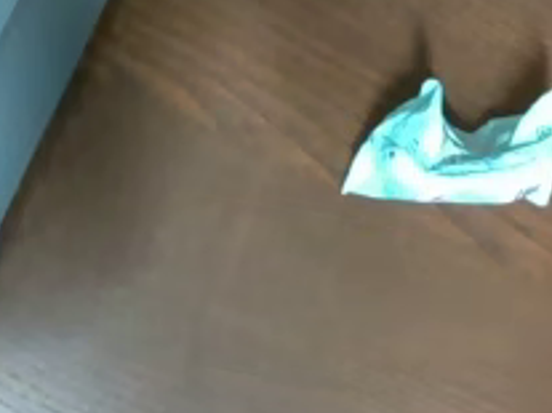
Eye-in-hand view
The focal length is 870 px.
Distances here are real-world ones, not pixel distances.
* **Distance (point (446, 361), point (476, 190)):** 10 cm
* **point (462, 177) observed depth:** 48 cm
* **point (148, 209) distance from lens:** 48 cm
